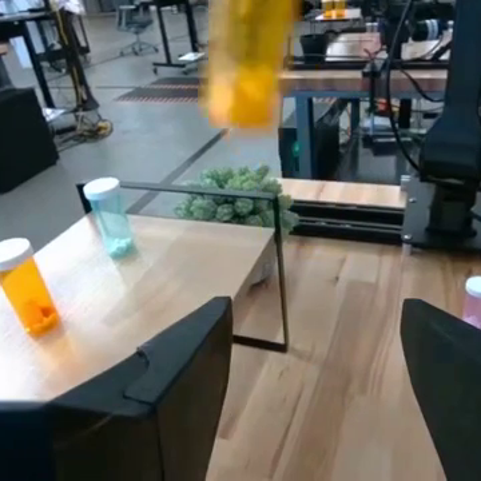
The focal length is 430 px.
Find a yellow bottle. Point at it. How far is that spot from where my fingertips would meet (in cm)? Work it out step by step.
Where the fingertips would meet: at (326, 320), depth ≈ 11.0 cm
Yellow bottle: at (8, 258), depth ≈ 26.0 cm
Ahead = object depth - fingertip depth = 26.0 - 11.0 = 15.0 cm
Right of the fingertips ≈ -17.8 cm
Down from the fingertips ≈ -1.0 cm
Total distance = √(ahead² + right² + down²) = √(15.0² + (-17.8)² + (-1.0)²) = 23.3 cm
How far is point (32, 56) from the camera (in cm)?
384.7
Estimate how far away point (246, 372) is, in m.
0.432
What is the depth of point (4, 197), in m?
2.902
